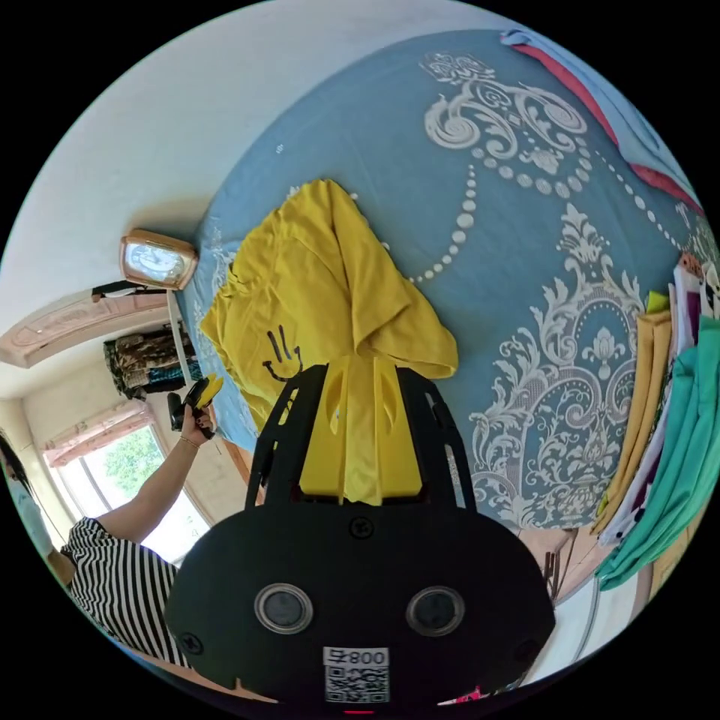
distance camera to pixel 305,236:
30.5 cm
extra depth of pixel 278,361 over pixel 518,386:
23.8 cm
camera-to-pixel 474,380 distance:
23.8 cm
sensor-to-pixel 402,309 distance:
24.5 cm
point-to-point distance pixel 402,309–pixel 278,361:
31.2 cm
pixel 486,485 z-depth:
25.6 cm
